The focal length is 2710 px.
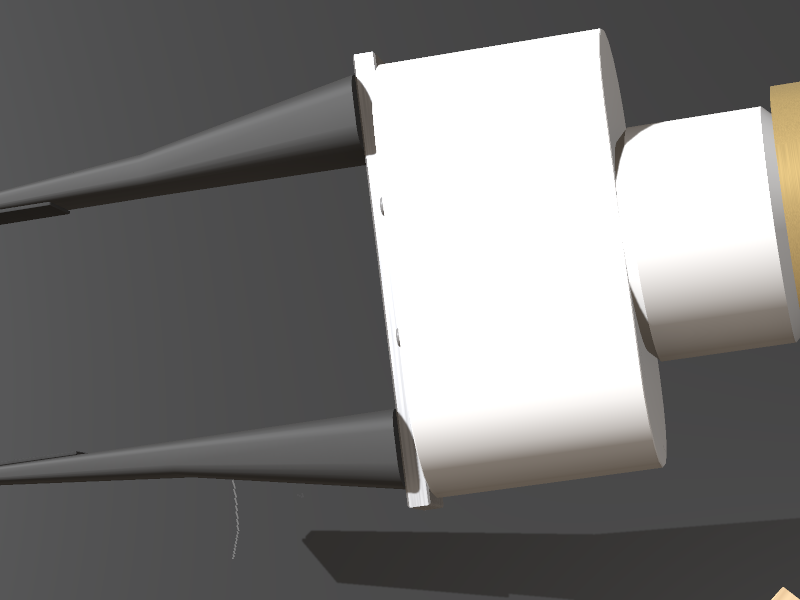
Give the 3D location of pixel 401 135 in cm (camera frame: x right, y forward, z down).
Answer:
(0.0, 68.9, -4.2)

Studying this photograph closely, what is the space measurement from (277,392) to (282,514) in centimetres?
4.0

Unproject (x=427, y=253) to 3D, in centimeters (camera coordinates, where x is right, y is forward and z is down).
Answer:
(0.7, 68.4, -1.2)

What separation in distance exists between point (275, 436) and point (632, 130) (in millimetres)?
121

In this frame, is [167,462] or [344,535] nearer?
[167,462]

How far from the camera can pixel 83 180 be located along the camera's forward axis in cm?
72.0

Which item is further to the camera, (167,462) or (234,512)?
(234,512)

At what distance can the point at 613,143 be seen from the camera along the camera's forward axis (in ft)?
2.251

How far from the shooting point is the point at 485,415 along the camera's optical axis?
67.8 cm

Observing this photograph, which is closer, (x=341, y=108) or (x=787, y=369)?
(x=341, y=108)

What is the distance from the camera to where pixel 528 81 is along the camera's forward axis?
27.01 inches

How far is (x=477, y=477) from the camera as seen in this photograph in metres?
0.689

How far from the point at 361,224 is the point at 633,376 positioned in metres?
0.229

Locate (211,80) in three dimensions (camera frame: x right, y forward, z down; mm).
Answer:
(-62, 898, -73)

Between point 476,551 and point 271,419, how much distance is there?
77 millimetres

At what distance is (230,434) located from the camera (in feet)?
2.310

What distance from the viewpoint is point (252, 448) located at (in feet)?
2.298

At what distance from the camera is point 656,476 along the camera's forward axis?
864 mm

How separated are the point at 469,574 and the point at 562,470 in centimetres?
16.6

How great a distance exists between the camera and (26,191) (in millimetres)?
723

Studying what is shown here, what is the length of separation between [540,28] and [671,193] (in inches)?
10.16
